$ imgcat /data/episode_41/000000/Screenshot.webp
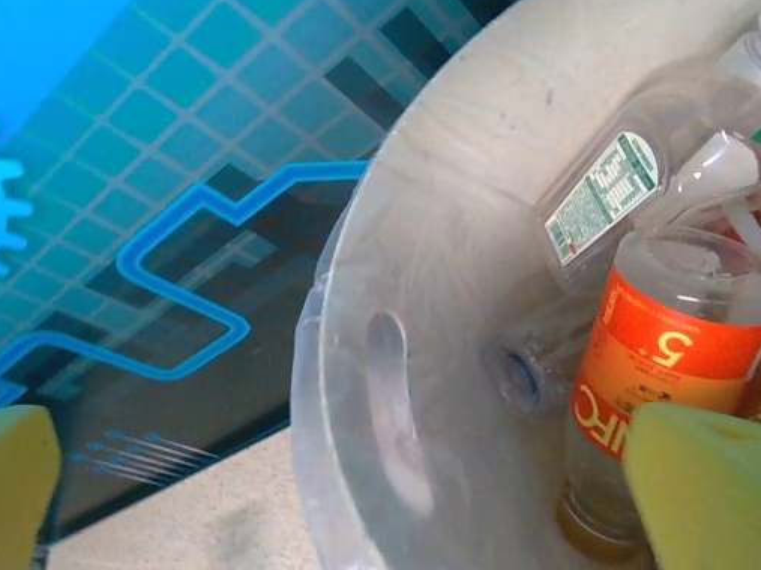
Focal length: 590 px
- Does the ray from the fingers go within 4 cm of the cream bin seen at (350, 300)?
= no
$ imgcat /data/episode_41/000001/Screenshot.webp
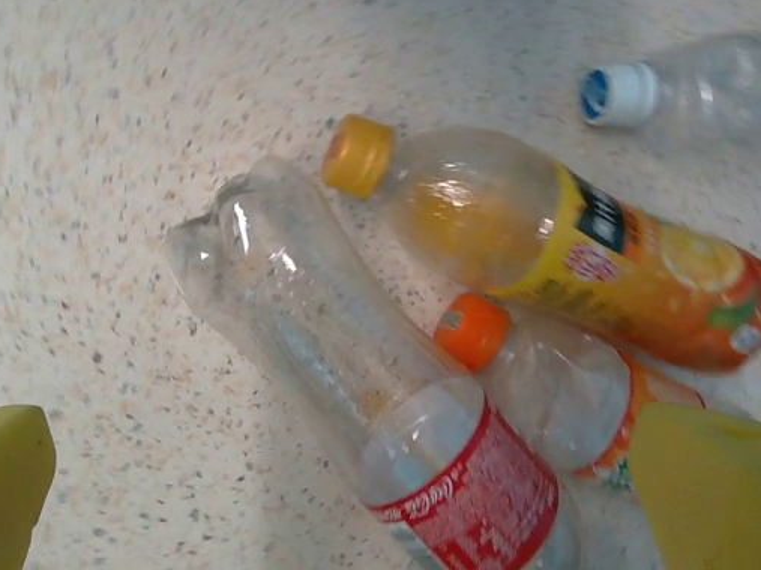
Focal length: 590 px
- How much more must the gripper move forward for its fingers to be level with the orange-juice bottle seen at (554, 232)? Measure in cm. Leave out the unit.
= 12.3
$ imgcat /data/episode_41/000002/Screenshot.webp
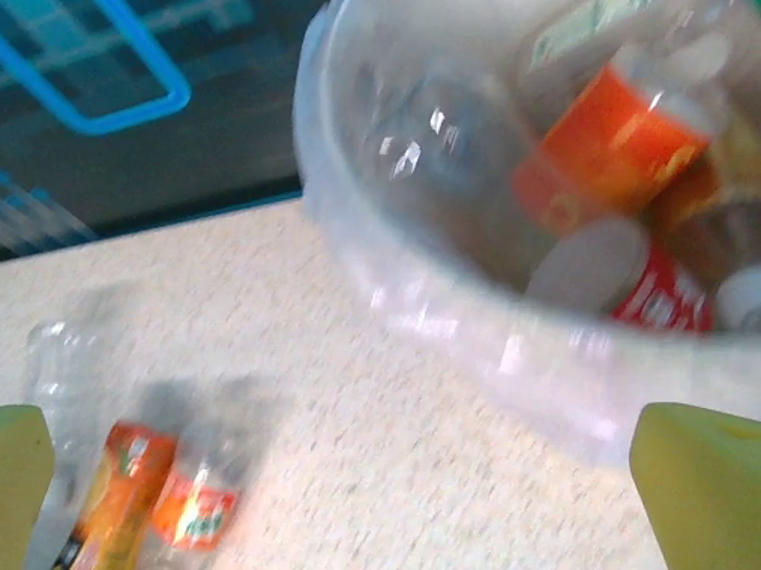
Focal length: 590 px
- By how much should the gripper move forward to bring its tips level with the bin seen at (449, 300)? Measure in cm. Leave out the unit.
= 8.7
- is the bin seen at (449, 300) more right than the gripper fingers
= yes
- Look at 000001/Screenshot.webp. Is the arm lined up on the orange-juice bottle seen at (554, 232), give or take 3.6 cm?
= no
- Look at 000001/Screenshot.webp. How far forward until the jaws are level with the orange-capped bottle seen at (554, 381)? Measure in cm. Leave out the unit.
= 11.0
